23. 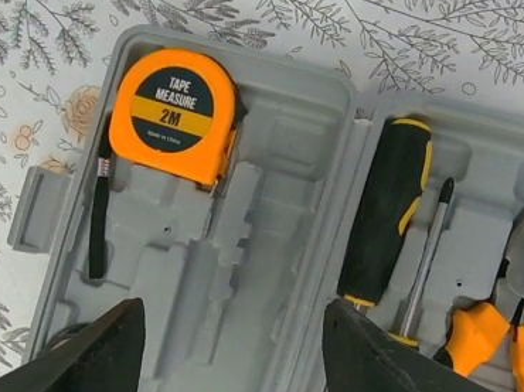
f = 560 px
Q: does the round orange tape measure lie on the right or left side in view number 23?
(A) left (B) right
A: A
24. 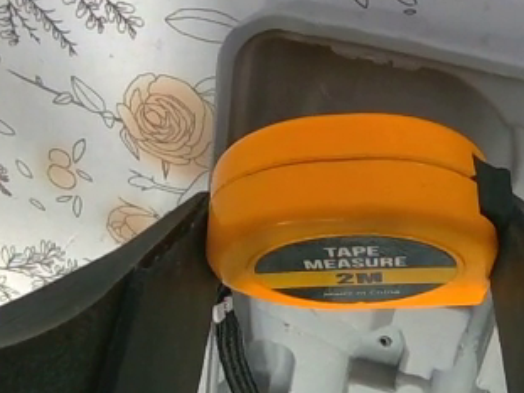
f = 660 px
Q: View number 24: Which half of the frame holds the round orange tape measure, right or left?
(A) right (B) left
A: A
